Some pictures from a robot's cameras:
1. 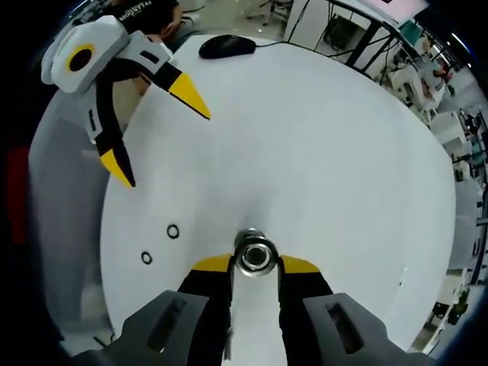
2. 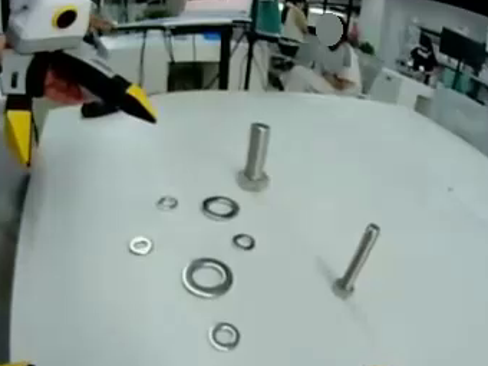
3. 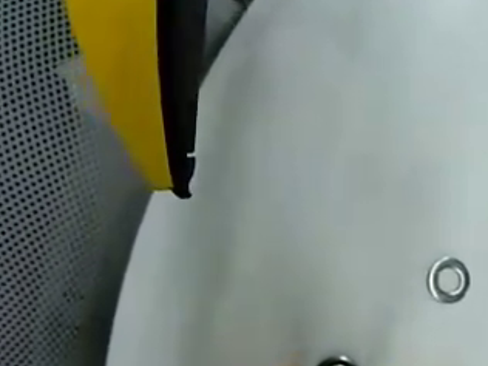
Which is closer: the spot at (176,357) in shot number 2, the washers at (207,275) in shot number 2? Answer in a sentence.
The nearer to the camera, of the spot at (176,357) in shot number 2 and the washers at (207,275) in shot number 2, is the spot at (176,357) in shot number 2.
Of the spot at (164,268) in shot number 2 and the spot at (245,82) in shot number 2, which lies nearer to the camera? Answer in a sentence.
Checking the spot at (164,268) in shot number 2 against the spot at (245,82) in shot number 2, the one with less depth is the spot at (164,268) in shot number 2.
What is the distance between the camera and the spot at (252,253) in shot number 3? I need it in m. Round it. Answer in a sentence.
The distance between the lens and the spot at (252,253) in shot number 3 is 0.13 m.
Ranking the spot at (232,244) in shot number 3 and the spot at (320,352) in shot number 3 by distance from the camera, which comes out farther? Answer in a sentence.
In terms of distance to the camera, between the spot at (232,244) in shot number 3 and the spot at (320,352) in shot number 3 the larger belongs to the spot at (232,244) in shot number 3.
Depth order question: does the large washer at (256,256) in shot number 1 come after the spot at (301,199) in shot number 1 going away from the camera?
No.
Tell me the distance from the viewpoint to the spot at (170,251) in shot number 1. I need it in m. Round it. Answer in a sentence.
The range from the camera to the spot at (170,251) in shot number 1 is 0.18 m.
